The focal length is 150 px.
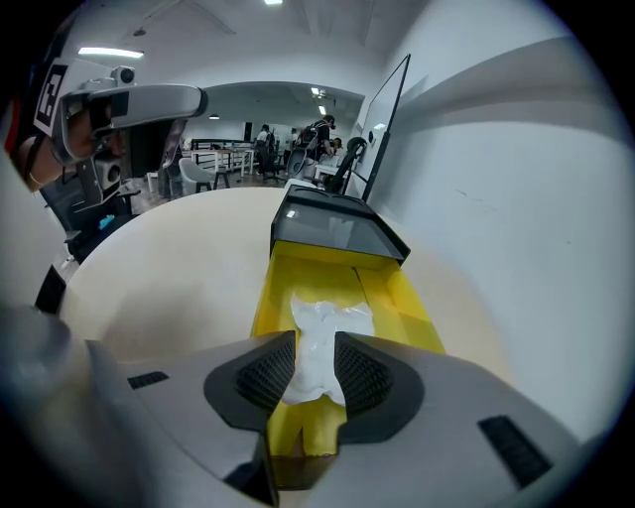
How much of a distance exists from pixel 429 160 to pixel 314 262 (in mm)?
967

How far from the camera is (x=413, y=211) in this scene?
79.5cm

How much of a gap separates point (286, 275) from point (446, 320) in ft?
0.98

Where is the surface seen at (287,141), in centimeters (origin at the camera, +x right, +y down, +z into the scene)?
(-89.7, -330.7, 370.0)

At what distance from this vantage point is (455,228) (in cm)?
46.2

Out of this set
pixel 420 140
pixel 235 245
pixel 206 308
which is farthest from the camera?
pixel 420 140

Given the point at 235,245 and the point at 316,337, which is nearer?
the point at 316,337

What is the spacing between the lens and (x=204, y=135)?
3.16m

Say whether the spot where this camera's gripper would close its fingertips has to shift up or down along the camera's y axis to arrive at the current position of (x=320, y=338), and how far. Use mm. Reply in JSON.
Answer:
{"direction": "down", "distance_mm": 39}

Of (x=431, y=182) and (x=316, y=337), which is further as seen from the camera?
(x=431, y=182)

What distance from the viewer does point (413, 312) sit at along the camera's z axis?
0.17m

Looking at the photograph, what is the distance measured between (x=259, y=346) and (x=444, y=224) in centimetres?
76.4

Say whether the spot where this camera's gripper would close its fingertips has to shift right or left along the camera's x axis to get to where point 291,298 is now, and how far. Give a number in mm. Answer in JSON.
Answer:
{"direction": "left", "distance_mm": 28}

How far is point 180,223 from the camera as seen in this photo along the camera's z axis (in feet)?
0.84

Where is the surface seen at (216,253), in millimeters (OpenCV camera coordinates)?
(-168, -1, 219)

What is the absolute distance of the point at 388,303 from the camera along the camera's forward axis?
0.689 feet

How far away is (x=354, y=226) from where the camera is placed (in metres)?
0.27

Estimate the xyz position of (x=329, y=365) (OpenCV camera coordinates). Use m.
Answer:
(0.012, 0.111, 0.128)

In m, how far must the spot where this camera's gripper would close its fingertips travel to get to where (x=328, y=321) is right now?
0.07

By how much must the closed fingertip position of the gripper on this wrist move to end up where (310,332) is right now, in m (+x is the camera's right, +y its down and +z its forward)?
(-0.002, 0.034, 0.046)

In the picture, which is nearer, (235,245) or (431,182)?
(235,245)

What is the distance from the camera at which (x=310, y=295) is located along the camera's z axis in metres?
0.20

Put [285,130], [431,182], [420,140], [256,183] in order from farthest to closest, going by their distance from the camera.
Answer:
[285,130]
[256,183]
[420,140]
[431,182]

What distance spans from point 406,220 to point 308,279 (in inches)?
35.35

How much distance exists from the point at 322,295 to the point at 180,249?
0.831ft

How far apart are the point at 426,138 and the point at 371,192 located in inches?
38.84

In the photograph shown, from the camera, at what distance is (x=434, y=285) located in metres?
0.29
